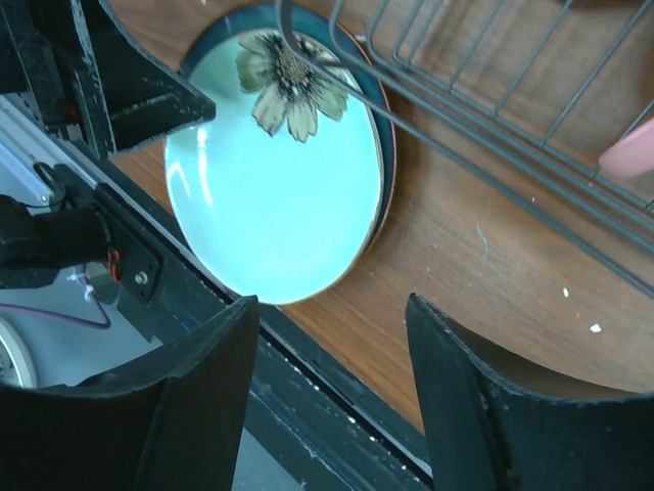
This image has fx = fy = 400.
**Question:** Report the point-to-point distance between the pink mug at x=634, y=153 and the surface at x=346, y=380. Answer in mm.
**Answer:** The distance is about 270 mm.

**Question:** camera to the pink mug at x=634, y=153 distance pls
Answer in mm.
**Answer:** Close to 150 mm.

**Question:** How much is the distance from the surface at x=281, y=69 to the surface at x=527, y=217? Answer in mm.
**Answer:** roughly 194 mm

